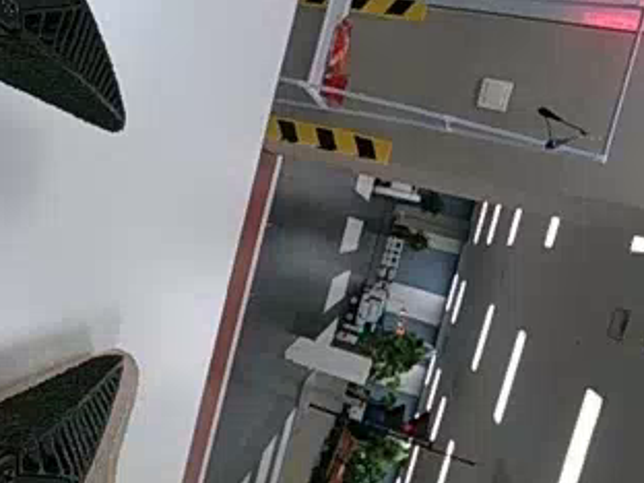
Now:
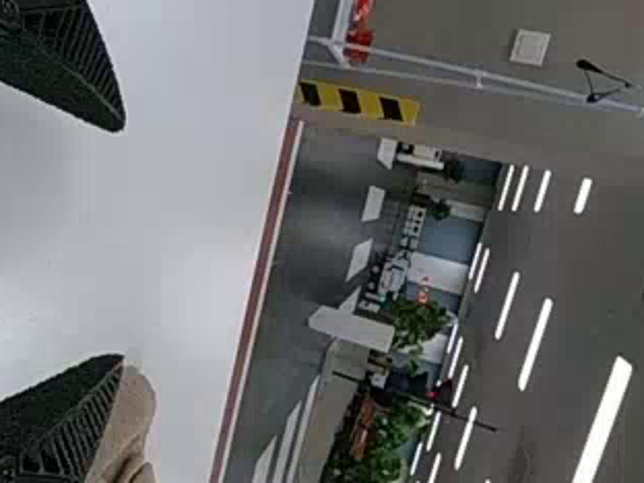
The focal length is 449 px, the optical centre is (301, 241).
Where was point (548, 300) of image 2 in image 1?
[521, 332]
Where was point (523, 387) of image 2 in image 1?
[499, 419]
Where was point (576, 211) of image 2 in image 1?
[547, 246]
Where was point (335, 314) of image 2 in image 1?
[312, 346]
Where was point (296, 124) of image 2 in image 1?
[274, 159]
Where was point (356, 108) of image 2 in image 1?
[331, 145]
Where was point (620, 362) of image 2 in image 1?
[590, 395]
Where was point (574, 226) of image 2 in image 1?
[545, 260]
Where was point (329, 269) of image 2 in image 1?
[306, 300]
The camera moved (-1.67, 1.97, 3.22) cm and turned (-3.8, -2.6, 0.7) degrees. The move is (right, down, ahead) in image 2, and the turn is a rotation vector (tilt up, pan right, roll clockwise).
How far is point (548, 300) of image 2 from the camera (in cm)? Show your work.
Same point in image 1: (521, 332)
Lens distortion: small
Corrected for the turn = (521, 332) rotated by (3.8, 2.6, -0.7) degrees = (545, 300)
Parallax in x = 545 - 548 = -3 px, too small to triangulate
Estimated depth ≈ 572.5 cm
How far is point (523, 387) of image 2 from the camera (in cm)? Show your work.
Same point in image 1: (499, 419)
Lens distortion: small
Corrected for the turn = (499, 419) rotated by (3.8, 2.6, -0.7) degrees = (521, 386)
Parallax in x = 521 - 523 = -2 px, too small to triangulate
Estimated depth ≈ 578.2 cm
